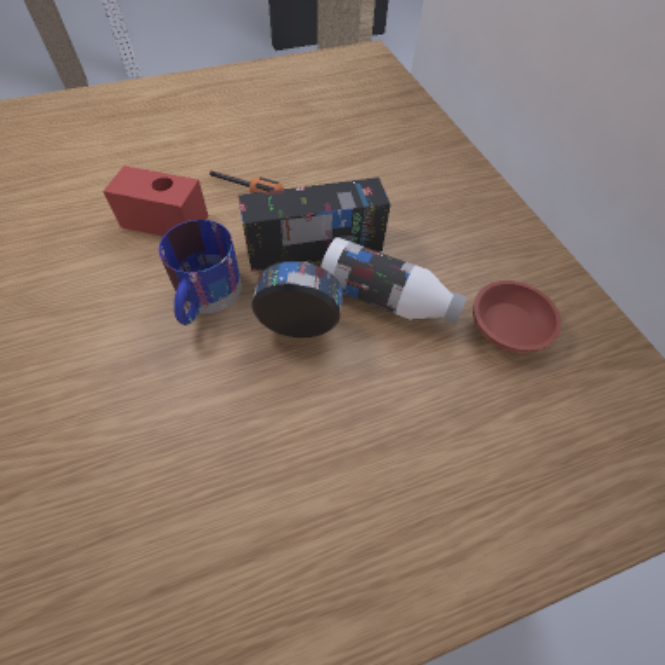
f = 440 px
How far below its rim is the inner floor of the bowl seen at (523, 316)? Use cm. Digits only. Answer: 1.9
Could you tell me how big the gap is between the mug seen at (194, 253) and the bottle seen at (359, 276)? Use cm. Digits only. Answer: 8.6
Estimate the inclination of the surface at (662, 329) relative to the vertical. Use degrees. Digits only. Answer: 0
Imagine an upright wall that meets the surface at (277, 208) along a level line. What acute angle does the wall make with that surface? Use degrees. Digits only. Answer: 89
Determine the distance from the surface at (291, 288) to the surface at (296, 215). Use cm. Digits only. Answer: 10.4
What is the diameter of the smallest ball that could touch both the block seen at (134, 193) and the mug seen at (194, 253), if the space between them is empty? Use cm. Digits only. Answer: 4.0
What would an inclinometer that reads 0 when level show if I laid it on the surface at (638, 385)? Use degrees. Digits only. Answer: 0
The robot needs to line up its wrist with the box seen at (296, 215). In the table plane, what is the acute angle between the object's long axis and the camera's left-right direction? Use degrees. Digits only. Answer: 13
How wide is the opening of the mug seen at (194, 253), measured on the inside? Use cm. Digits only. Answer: 7.0
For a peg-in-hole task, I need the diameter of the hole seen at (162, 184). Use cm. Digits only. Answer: 2.4
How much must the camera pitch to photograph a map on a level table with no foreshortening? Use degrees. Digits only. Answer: 33
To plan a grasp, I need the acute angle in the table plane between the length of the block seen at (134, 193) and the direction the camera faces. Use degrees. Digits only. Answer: 79
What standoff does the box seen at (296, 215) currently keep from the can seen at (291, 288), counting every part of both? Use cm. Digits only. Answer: 5.7
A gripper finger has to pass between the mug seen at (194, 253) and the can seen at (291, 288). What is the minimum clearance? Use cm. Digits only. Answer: 3.2
